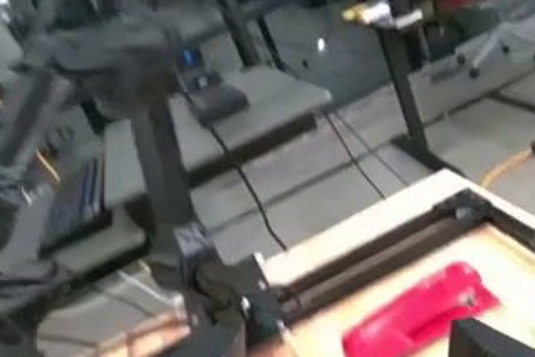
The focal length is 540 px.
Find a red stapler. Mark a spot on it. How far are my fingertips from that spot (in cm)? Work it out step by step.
Where the fingertips would meet: pixel (354, 338), depth: about 10.9 cm
Red stapler: pixel (450, 297), depth: about 58.0 cm
Ahead = object depth - fingertip depth = 58.0 - 10.9 = 47.1 cm
Right of the fingertips: about 14.8 cm
Down from the fingertips: about 3.7 cm
Straight-line distance = sqrt(ahead^2 + right^2 + down^2) = sqrt(47.1^2 + 14.8^2 + 3.7^2) = 49.5 cm
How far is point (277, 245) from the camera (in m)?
2.665
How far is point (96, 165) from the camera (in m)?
1.344
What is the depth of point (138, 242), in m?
0.983
